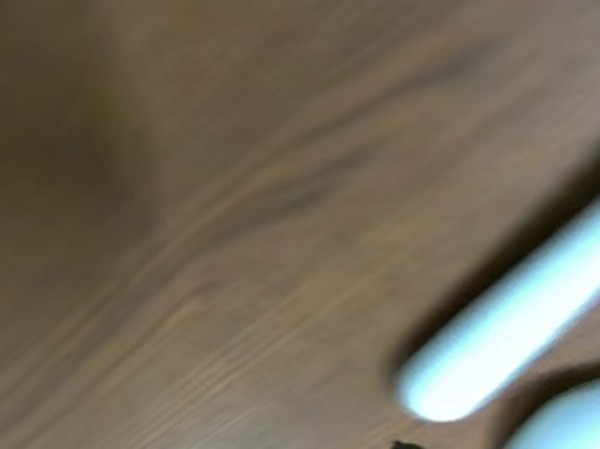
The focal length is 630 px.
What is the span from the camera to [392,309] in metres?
0.188

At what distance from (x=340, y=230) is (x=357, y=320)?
0.028 m

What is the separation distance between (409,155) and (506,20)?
0.038 m

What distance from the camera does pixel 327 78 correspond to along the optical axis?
0.170 metres

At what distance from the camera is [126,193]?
0.621ft

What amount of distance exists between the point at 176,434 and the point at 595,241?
5.58 inches

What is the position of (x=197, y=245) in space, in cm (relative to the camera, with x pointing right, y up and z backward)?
(-3.2, -0.7, -19.1)

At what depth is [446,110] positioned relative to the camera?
169 millimetres

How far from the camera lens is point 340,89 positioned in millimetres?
171

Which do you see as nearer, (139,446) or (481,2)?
(481,2)

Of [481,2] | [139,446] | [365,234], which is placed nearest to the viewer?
[481,2]

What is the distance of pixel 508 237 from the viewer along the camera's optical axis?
176mm

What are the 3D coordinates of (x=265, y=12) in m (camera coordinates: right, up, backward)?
(-0.010, 0.055, -0.167)

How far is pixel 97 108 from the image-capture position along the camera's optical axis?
182 millimetres

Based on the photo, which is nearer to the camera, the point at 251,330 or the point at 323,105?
the point at 323,105

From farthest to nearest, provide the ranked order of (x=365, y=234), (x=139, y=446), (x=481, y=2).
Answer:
(x=139, y=446)
(x=365, y=234)
(x=481, y=2)

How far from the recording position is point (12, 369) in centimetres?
21.9

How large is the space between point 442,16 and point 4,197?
5.59 inches

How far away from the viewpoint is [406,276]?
0.184 m

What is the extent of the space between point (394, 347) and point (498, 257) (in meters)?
0.039

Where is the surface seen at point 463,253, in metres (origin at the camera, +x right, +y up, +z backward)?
(0.043, -0.008, -0.179)
